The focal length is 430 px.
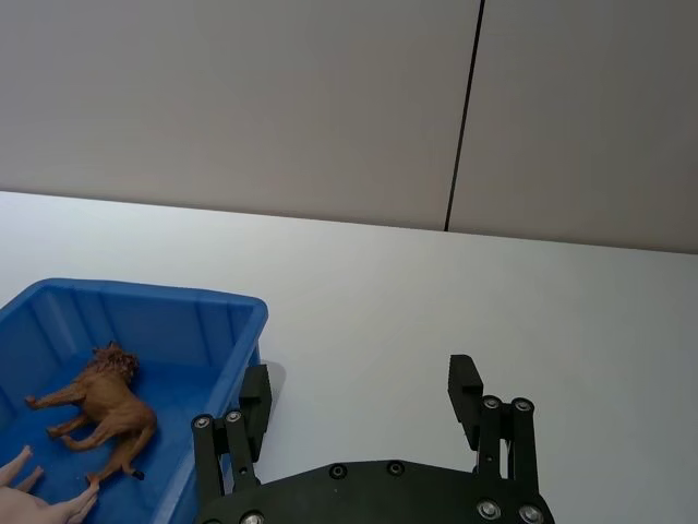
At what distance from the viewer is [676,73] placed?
1.299ft

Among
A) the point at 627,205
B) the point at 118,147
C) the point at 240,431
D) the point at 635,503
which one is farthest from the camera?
the point at 118,147

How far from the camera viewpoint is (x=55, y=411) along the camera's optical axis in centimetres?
30.0

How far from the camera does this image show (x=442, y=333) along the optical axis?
382 mm

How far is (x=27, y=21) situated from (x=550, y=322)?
0.62 metres

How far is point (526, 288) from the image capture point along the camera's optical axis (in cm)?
43.3

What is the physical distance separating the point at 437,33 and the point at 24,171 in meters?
0.55

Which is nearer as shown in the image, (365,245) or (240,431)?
(240,431)

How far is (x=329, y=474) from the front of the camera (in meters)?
0.11

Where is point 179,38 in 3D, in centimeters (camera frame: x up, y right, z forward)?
(23.5, -17.7, 44.8)

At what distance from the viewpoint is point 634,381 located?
1.120 feet

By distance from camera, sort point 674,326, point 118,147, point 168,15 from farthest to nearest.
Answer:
1. point 118,147
2. point 168,15
3. point 674,326

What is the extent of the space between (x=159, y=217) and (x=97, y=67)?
179 mm

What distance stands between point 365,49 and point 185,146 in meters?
0.24

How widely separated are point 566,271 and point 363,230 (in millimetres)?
227

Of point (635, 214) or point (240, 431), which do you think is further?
point (635, 214)

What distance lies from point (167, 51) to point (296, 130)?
15.8cm

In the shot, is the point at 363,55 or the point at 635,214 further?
the point at 635,214

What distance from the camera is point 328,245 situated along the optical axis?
491 mm

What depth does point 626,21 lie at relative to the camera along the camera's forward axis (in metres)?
0.38

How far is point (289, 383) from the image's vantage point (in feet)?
1.10

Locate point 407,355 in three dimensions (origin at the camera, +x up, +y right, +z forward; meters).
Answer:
(-0.078, 0.050, 0.362)

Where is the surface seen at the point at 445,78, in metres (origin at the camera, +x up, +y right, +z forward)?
(0.188, 0.099, 0.435)
